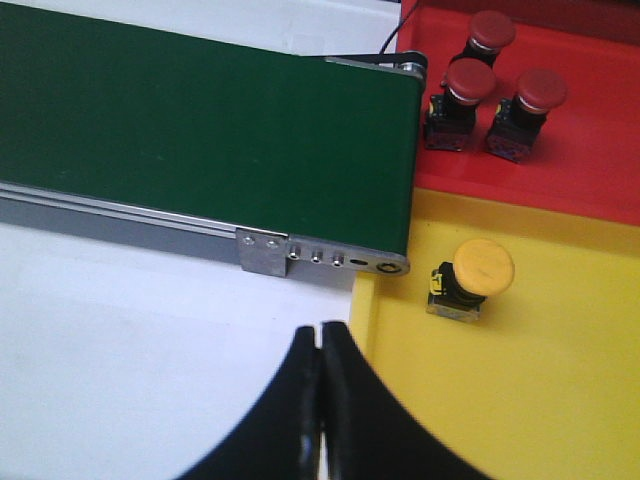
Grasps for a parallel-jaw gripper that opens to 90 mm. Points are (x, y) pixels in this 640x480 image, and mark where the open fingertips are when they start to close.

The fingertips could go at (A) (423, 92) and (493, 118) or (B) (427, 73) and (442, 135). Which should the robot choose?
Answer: A

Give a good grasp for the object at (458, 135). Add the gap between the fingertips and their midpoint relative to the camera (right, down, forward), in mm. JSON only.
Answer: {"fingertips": [[423, 90], [494, 118]], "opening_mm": 59, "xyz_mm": [113, -99, 394]}

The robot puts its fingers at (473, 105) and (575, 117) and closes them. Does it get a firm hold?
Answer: No

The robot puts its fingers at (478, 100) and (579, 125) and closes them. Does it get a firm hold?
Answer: No

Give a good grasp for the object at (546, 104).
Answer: [[493, 94], [560, 130]]

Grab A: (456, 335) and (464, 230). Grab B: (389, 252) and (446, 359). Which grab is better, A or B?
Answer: A

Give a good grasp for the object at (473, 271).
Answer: [[434, 251], [505, 314]]

